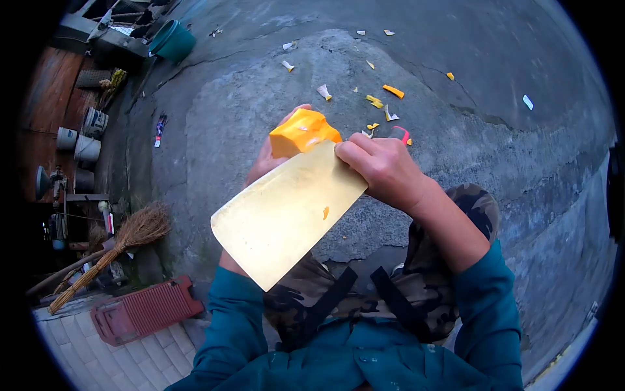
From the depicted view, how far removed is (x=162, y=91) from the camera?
2.906ft

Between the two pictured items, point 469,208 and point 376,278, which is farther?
point 376,278

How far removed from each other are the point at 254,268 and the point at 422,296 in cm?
27.9

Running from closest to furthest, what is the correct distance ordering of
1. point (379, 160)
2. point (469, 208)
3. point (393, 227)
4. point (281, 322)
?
point (379, 160) → point (469, 208) → point (281, 322) → point (393, 227)

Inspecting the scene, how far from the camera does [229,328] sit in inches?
7.68

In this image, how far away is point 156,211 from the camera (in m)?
0.712

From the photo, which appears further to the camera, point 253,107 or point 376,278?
point 253,107

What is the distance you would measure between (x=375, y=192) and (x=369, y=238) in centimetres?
39.7

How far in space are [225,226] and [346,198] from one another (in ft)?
0.377

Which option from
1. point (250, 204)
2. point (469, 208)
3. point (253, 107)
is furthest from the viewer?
point (253, 107)

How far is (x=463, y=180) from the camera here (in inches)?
19.70

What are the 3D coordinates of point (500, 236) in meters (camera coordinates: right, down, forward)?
(0.608, 0.145, 0.443)

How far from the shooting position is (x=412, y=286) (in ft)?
0.922

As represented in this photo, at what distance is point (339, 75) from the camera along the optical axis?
60.5cm

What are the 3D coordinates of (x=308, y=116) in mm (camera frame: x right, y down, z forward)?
(-12, -98, 243)

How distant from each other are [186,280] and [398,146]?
1031mm

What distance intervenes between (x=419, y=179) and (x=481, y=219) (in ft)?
0.466

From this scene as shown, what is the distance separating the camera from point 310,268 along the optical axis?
35.4 centimetres

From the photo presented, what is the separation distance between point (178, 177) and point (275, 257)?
888 millimetres

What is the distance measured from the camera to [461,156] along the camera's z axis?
19.87 inches

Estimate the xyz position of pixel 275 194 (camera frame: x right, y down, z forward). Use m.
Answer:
(-0.038, 0.001, 0.183)

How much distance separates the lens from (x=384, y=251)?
56.4 centimetres
